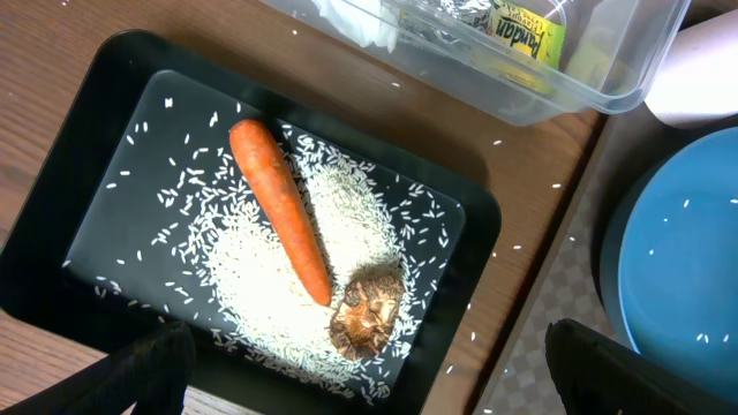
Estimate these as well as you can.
**Question:** Which way is the black tray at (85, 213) from the fingertips, left or right, and how far?
**Answer:** left by 7.7 inches

**Question:** Is the carrot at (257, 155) located at the right of the gripper, in this picture? (Y/N)
**Answer:** N

**Question:** Determine if the end effector, advanced 3 inches along its pointing direction, would still be short of the carrot. (Y/N)
**Answer:** Y

**Question:** How deep is the black tray relative to the fingertips, in the gripper's pointing direction?
**Answer:** 6.2 inches

